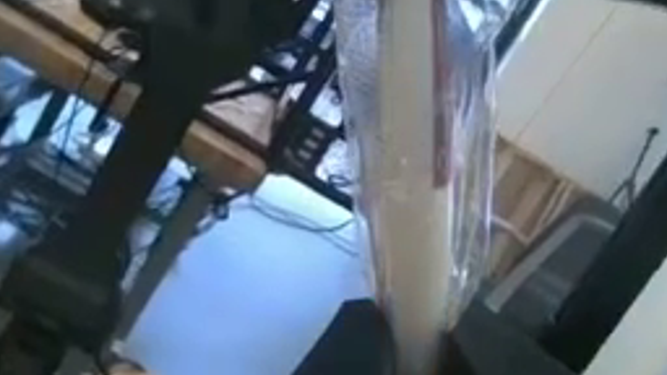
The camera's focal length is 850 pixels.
(1) Report the depth value at the surface at (110, 178).
(A) 0.1 m
(B) 0.3 m
(C) 0.6 m
Solution: C
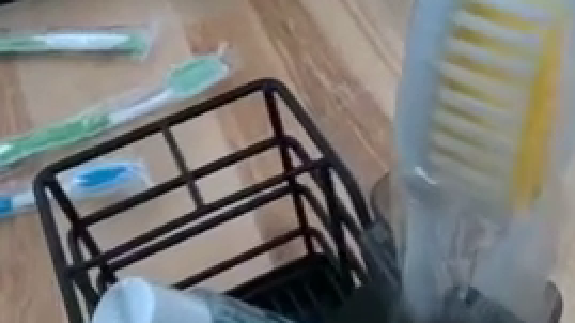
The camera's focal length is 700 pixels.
(2) Report the depth value at the surface at (492, 191). A rough figure will do.
Solution: 0.1 m
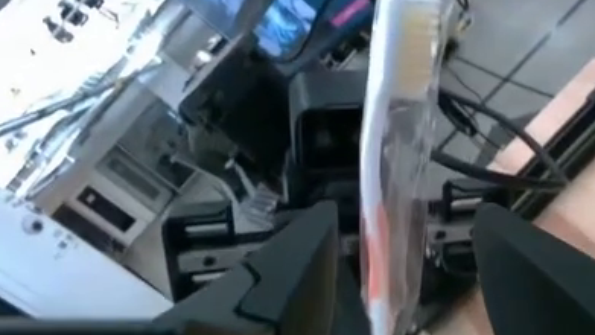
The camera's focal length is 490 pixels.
(3) Report the depth value at the surface at (35, 256).
(A) 4.2 m
(B) 2.5 m
Solution: A
